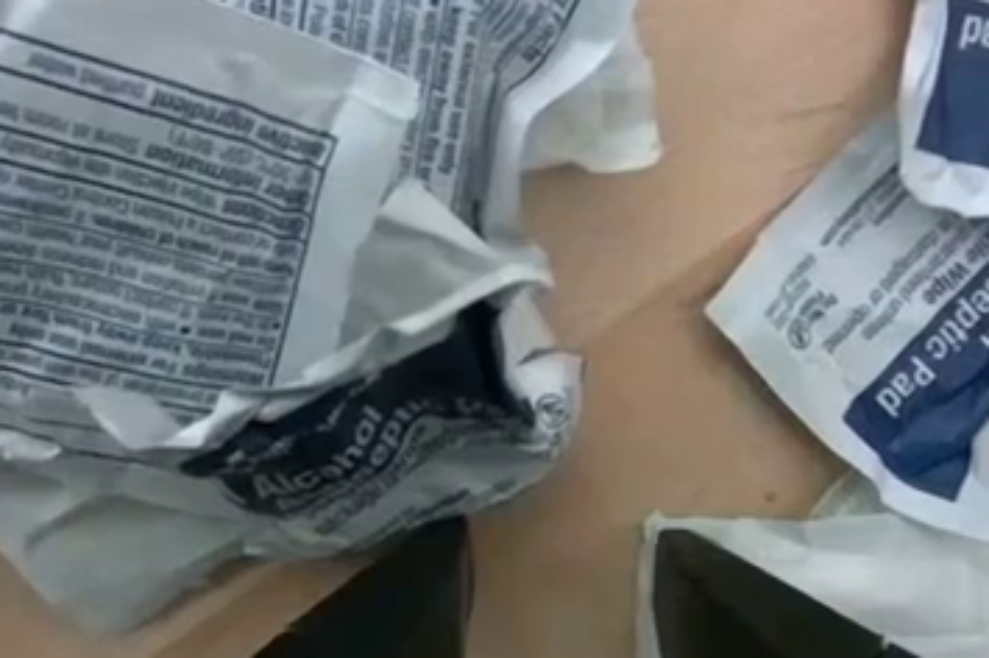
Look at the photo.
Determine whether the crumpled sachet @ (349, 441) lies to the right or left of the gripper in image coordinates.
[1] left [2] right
1
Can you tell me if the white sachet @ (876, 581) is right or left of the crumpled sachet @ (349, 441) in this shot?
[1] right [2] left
1
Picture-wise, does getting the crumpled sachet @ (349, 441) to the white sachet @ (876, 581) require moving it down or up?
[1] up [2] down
2
